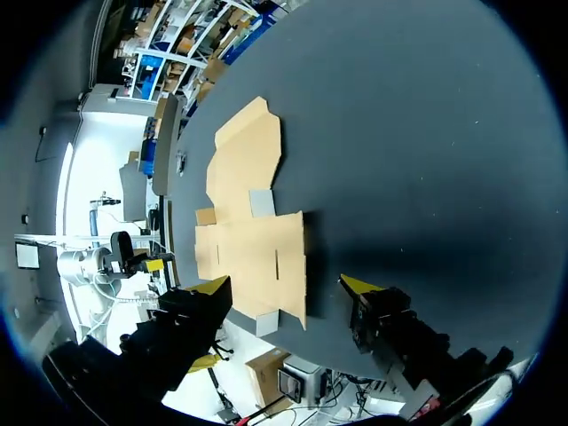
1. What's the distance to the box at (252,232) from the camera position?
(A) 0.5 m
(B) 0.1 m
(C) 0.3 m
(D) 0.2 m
C
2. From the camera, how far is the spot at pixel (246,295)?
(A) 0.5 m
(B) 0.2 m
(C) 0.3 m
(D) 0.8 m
C
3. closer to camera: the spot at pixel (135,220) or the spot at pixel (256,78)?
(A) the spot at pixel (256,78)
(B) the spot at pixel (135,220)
A
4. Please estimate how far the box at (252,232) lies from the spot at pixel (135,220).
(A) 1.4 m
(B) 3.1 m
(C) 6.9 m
B
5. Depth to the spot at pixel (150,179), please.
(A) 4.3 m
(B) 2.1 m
B
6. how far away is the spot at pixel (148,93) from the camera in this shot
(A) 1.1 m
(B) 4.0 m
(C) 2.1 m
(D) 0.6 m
C
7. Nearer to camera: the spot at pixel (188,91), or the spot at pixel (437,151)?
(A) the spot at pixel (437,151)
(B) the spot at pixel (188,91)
A
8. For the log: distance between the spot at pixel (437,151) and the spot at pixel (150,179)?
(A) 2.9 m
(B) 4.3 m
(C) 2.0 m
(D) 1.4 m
A
